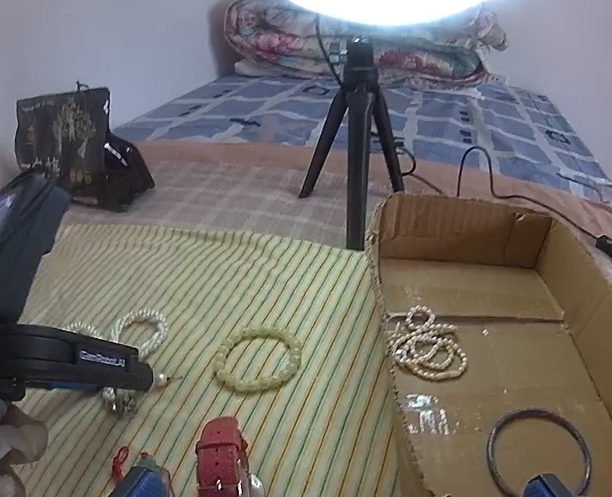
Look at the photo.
Where in the image do you see a watch strap, and how far from the camera (in centimeters)?
=> (222, 488), 16.2 centimeters
Give the depth of pixel (227, 79) relative to the camera.
=> ~121.3 centimeters
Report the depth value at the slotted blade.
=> Not in this picture
camera to pixel (105, 57) distance pls
=> ~78.7 centimeters
